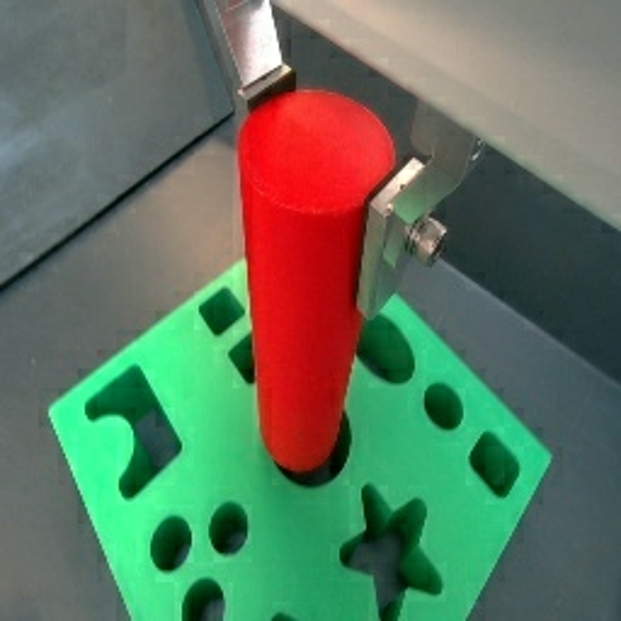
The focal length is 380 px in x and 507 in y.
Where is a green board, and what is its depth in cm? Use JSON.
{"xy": [192, 517], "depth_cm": 21.3}
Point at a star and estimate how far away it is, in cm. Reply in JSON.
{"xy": [389, 549], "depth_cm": 25.5}
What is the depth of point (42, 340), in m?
0.32
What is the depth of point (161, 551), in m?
0.22
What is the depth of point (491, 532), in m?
0.22
